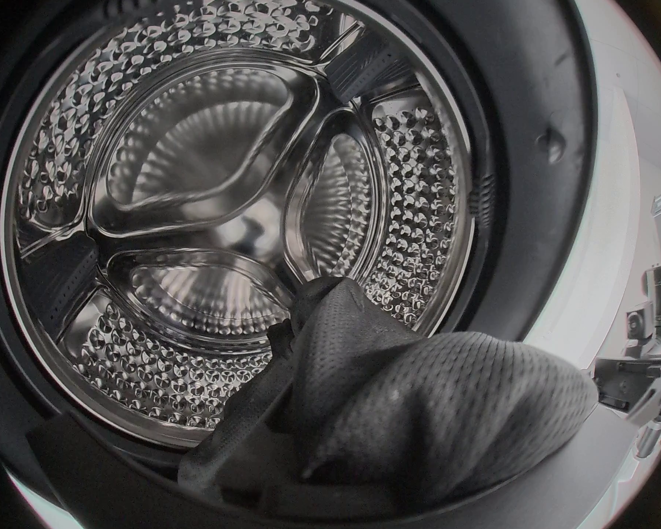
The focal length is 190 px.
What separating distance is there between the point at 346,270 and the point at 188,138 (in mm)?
357

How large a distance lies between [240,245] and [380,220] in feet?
0.866

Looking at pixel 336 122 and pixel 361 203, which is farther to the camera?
pixel 361 203

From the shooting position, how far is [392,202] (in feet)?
1.129

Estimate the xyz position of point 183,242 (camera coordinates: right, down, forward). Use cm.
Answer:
(-20.6, -3.0, 22.5)

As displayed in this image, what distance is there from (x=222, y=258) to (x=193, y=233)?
0.057m

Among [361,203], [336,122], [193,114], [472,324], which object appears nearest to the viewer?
[472,324]

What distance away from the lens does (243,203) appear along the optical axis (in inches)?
9.33

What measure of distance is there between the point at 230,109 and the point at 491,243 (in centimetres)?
34.0

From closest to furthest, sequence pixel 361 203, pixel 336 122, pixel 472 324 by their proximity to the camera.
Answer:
pixel 472 324 → pixel 336 122 → pixel 361 203

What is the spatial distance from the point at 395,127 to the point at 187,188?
31.0cm

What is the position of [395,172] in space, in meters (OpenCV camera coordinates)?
(0.115, -0.163, 0.309)

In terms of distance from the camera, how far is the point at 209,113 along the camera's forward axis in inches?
7.42

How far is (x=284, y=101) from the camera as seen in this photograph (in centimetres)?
22.3

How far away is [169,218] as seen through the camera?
0.205m

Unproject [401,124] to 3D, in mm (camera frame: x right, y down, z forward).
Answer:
(105, -204, 229)

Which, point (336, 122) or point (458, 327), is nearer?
point (458, 327)

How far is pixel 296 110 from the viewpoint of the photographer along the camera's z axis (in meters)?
0.234

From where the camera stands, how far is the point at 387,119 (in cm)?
24.1

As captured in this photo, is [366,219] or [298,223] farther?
[366,219]

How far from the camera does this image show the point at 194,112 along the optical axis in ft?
0.583

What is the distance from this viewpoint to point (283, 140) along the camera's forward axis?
240 mm

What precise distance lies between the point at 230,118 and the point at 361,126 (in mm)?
213
